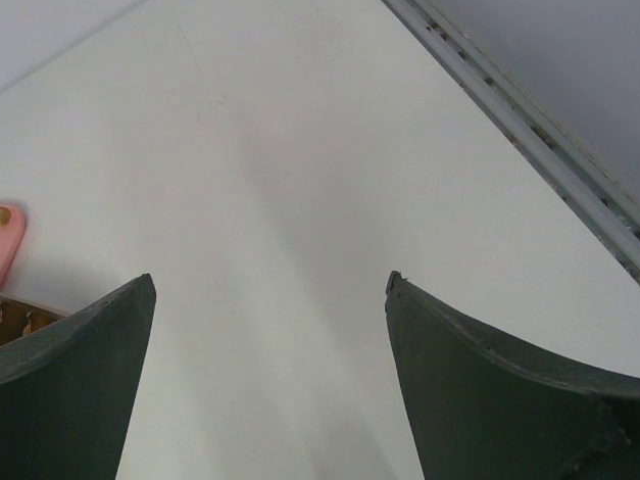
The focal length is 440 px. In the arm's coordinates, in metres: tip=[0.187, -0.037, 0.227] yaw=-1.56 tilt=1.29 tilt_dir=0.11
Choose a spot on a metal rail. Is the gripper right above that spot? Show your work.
Metal rail: at (550, 144)
Where the gripper would land: (358, 357)
Offset right in the image ≈ 0.186 m
Offset up in the image ≈ 0.189 m
Image right, in the arm's axes = (cos(yaw), sin(yaw)) = (cos(-1.56), sin(-1.56)) = (0.011, -1.000)
Image up, in the arm's axes = (-sin(yaw), cos(yaw)) = (1.000, 0.011)
Move = offset right × image right + offset up × image up = 0.186 × (0.011, -1.000) + 0.189 × (1.000, 0.011) = (0.191, -0.184) m
New position = tip + move = (0.187, -0.037) + (0.191, -0.184) = (0.378, -0.221) m
Distance to move = √(0.191² + (-0.184)²) = 0.265 m
Lined up (within 0.02 m)? 0.265 ≥ 0.02, so no
